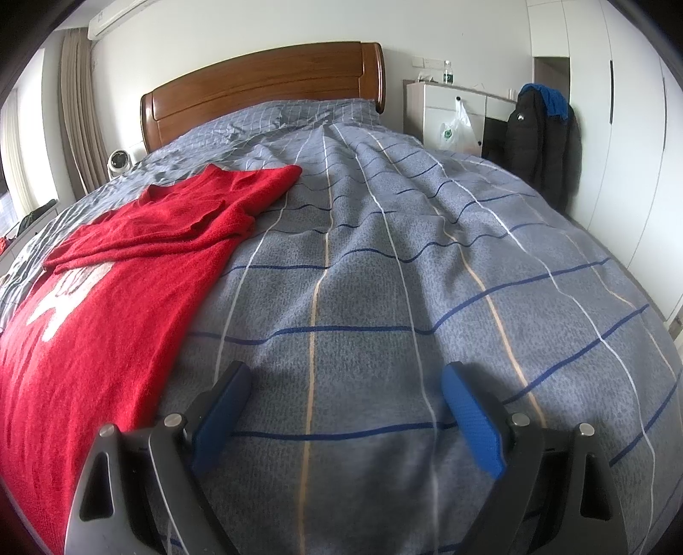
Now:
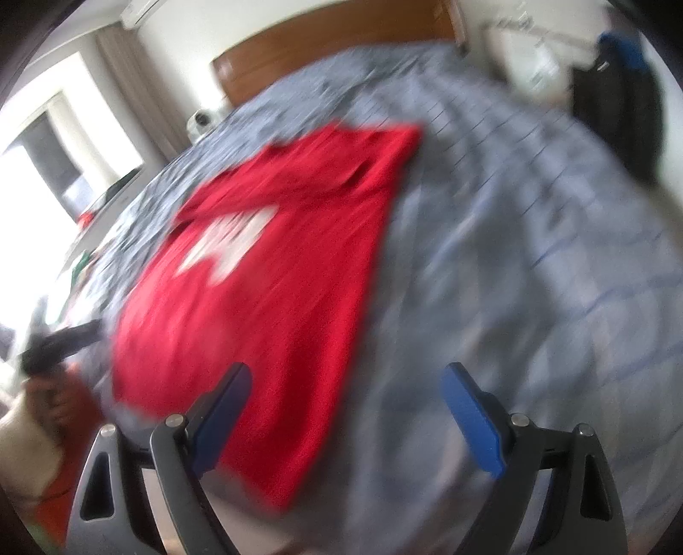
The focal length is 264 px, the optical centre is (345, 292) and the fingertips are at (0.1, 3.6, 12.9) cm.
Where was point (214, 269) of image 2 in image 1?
[49, 324]
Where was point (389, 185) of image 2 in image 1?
[233, 232]
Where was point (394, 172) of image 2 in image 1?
[240, 218]
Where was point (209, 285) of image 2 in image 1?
[41, 341]
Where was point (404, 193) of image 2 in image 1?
[252, 240]
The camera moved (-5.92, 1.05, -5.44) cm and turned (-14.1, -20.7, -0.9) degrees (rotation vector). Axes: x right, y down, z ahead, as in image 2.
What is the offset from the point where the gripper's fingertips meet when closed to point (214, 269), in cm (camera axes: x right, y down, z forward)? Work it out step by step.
Match in image 1: (49, 324)
Lens distortion: too large to triangulate
Depth by eye ≈ 24.0 cm
Right of the camera ≈ -13.1 cm
Down from the camera ≈ -2.3 cm
Offset = (right, down, depth) - fingertips = (-13.1, -2.3, 24.0) - (0.1, 3.6, 12.9) = (-13.2, -5.9, 11.1) cm
Between the fingers? no
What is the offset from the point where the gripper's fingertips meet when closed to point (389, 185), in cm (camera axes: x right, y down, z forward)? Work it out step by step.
Match in image 1: (233, 232)
Lens distortion: too large to triangulate
Depth by eye ≈ 24.6 cm
Right of the camera ≈ 4.4 cm
Down from the camera ≈ -10.7 cm
Offset = (right, down, depth) - fingertips = (4.4, -10.7, 24.6) - (0.1, 3.6, 12.9) = (4.3, -14.3, 11.7) cm
Between the fingers? no
